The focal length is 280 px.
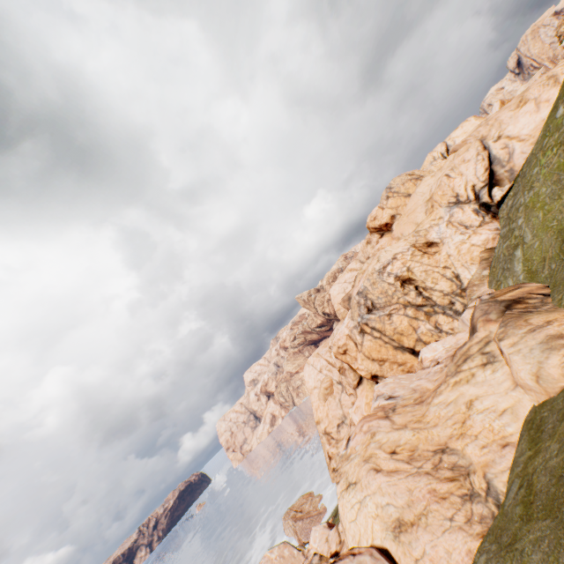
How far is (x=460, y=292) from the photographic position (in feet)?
115

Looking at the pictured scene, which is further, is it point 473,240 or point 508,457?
point 473,240

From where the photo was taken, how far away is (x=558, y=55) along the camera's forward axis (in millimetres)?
75938

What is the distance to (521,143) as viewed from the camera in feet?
107

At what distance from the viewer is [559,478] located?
923cm

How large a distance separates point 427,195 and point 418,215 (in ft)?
11.3

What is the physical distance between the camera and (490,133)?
3500 centimetres

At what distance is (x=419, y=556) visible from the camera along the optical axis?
40.6 ft

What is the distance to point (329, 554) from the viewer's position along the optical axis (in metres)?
27.9

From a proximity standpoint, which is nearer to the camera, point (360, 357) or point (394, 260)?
point (394, 260)

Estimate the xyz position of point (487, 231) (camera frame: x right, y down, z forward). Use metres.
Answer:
(24.72, -6.09, 33.88)

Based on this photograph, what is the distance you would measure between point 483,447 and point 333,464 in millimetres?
51237

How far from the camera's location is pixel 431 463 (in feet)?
48.7

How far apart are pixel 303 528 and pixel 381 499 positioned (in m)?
45.0

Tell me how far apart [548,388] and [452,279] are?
82.2 ft

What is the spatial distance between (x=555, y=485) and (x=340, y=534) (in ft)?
91.2

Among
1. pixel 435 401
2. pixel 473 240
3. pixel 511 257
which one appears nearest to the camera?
pixel 435 401

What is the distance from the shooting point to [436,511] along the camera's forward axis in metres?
13.0

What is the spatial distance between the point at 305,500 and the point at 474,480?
55591 mm

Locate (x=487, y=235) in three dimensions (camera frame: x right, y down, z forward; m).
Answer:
(24.54, -5.52, 33.62)

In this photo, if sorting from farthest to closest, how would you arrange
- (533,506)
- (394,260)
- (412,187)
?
1. (412,187)
2. (394,260)
3. (533,506)

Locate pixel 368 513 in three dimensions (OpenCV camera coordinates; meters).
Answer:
(4.60, 12.27, 14.95)

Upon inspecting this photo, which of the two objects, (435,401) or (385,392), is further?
(385,392)
